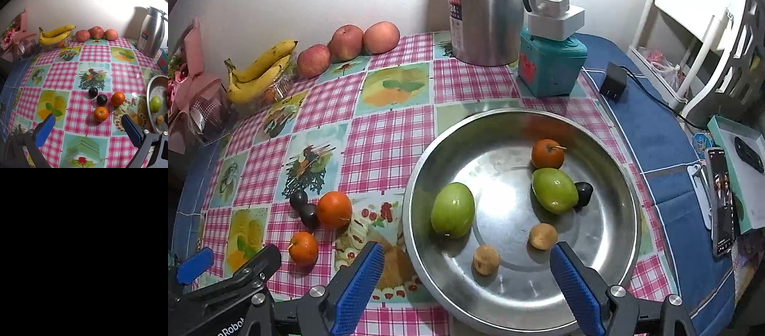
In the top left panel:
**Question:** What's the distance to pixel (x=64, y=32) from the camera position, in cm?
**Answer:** 36.2 centimeters from the camera.

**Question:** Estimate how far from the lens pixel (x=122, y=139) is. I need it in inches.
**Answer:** It's 5.8 inches away.

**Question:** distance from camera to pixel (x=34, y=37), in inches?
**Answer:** 12.6 inches from the camera.

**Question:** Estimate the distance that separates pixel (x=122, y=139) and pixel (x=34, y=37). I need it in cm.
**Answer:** Looks like 57.5 centimeters.

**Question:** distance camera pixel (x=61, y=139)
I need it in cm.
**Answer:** 16.9 centimeters from the camera.

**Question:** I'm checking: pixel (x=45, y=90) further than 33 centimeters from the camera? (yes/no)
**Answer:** no

